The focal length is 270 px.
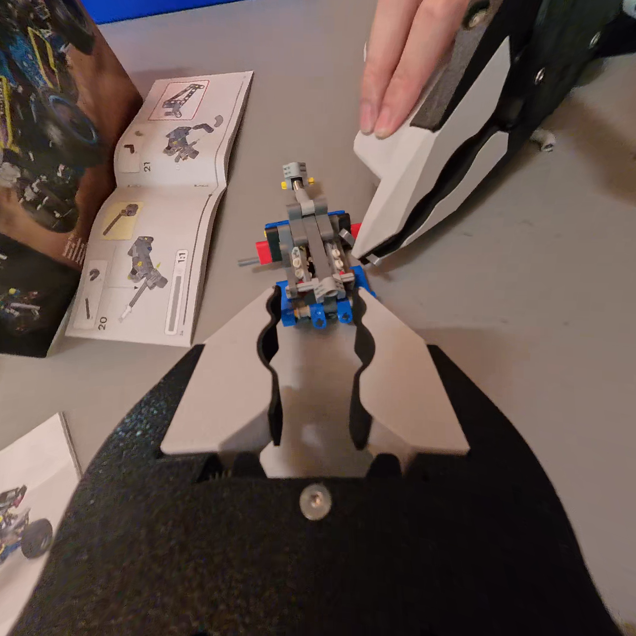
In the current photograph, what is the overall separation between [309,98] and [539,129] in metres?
0.183

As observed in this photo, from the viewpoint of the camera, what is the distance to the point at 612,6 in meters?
0.121

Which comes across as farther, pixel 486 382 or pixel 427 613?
pixel 486 382

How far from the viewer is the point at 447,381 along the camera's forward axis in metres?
0.080

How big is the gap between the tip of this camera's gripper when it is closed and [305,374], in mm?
55

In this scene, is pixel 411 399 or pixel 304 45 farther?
pixel 304 45

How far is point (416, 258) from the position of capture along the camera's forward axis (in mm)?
184

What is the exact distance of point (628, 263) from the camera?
164 millimetres

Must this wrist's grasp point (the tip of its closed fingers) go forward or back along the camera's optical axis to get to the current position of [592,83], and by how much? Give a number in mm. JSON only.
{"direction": "forward", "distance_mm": 51}

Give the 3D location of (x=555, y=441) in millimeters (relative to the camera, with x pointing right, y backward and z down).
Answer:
(128, -144, 67)

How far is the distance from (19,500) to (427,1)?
13.53 inches

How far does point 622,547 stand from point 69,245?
377mm

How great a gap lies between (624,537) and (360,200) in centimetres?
23.9

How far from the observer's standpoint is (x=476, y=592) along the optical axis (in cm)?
4.0

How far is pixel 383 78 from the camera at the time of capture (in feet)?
0.430

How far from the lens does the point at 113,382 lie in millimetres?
186

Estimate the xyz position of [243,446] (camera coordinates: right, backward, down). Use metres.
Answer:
(-0.018, -0.066, 0.032)

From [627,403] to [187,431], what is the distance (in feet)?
0.704

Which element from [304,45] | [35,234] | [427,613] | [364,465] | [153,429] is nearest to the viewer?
[427,613]

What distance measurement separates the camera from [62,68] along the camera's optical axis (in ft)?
0.612

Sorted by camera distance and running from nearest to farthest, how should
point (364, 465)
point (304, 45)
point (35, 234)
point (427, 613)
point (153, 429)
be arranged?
1. point (427, 613)
2. point (153, 429)
3. point (364, 465)
4. point (35, 234)
5. point (304, 45)

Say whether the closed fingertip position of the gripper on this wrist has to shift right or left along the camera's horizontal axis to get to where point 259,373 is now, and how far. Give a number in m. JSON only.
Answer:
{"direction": "left", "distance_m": 0.018}

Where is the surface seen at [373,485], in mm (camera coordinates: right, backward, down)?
(11, -52, 33)

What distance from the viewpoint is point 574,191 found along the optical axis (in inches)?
7.17

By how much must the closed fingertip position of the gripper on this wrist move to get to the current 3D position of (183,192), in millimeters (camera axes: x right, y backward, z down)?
(-113, -70, -91)

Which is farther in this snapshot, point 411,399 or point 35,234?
point 35,234

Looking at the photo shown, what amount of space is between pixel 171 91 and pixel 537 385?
39.1cm
